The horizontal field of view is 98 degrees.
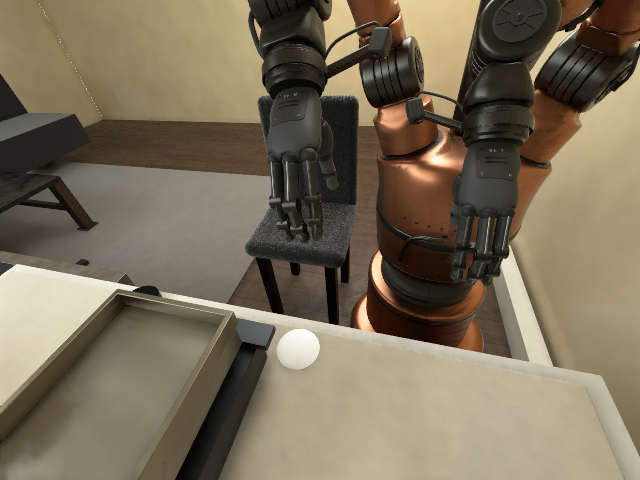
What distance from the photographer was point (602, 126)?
1.002m

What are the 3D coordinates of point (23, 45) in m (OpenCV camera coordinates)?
(-3.573, -2.344, 3.390)

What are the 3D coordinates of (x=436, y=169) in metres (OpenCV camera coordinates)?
(0.246, -0.149, 0.593)

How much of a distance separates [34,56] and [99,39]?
0.794 m

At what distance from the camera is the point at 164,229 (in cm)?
209.0

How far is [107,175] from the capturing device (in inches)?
111.88

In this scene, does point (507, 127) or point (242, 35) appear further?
point (242, 35)

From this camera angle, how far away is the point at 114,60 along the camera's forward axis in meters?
3.723

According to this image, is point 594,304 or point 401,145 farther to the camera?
point 594,304

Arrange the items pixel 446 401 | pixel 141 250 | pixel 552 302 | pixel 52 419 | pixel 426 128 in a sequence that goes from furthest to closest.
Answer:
pixel 141 250 → pixel 552 302 → pixel 426 128 → pixel 446 401 → pixel 52 419

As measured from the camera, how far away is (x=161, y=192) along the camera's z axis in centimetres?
251.0

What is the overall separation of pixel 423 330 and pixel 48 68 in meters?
5.364

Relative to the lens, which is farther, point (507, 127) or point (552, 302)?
point (552, 302)

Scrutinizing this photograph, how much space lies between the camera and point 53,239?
82.10 inches

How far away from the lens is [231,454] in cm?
40.8

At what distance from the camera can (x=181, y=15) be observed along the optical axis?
317.7 centimetres

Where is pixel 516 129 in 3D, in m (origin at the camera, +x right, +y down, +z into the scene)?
(0.188, -0.106, 0.269)

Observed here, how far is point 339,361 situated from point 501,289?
128.9 centimetres

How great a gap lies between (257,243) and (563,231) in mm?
1247

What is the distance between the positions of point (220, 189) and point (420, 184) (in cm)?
219.1

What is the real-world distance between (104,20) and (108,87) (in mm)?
863

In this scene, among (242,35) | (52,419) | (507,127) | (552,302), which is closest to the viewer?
(507,127)

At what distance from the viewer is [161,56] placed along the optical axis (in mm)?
3534
